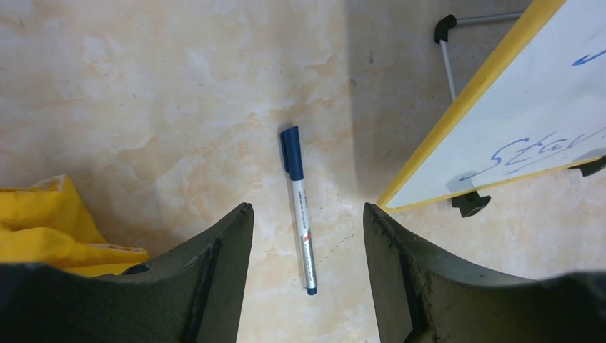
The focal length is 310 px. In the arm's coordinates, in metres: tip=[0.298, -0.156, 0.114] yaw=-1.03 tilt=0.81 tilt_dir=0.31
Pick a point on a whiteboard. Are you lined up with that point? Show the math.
Whiteboard: pixel (529, 130)
Spot straight below the gripper: (277, 185)
Error right in the picture ≈ 0.131 m
Error up in the picture ≈ 0.041 m
Picture right, in the arm's axes = (cos(yaw), sin(yaw)) = (cos(-1.03), sin(-1.03)) = (0.515, -0.857)
Picture up, in the arm's axes = (-sin(yaw), cos(yaw)) = (0.857, 0.515)
Move = error right × picture right + error up × picture up = 0.131 × (0.515, -0.857) + 0.041 × (0.857, 0.515) = (0.103, -0.091) m
New position = tip + move = (0.298, -0.156) + (0.103, -0.091) = (0.401, -0.247) m
Distance to move = √(0.103² + (-0.091)²) = 0.137 m
Lined up (within 0.02 m)? 0.137 ≥ 0.02, so no
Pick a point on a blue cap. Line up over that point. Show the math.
Blue cap: pixel (289, 135)
Spot straight below the gripper: (277, 185)
Error right in the picture ≈ 0.008 m
Error up in the picture ≈ 0.040 m
Picture right, in the arm's axes = (cos(yaw), sin(yaw)) = (cos(-1.03), sin(-1.03)) = (0.515, -0.857)
Picture up, in the arm's axes = (-sin(yaw), cos(yaw)) = (0.857, 0.515)
Move = error right × picture right + error up × picture up = 0.008 × (0.515, -0.857) + 0.040 × (0.857, 0.515) = (0.038, 0.014) m
New position = tip + move = (0.298, -0.156) + (0.038, 0.014) = (0.336, -0.142) m
Distance to move = √(0.038² + 0.014²) = 0.040 m
Lined up before moving (within 0.02 m)? 0.040 ≥ 0.02, so no
